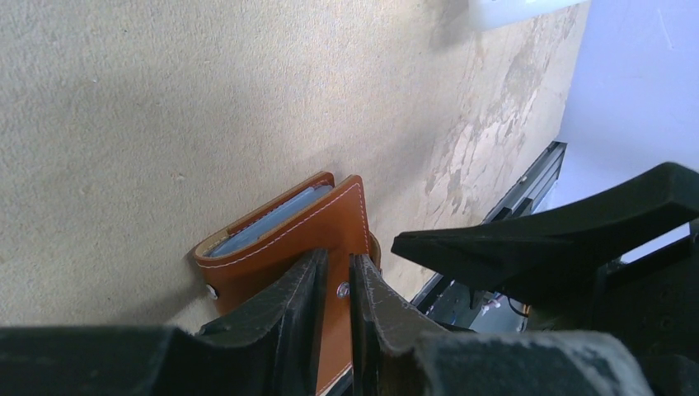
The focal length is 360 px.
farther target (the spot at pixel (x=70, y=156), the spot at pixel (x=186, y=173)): spot at pixel (x=186, y=173)
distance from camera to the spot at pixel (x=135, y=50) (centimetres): 9.6
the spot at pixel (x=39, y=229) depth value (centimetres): 9.2
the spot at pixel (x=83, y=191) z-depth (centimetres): 9.7
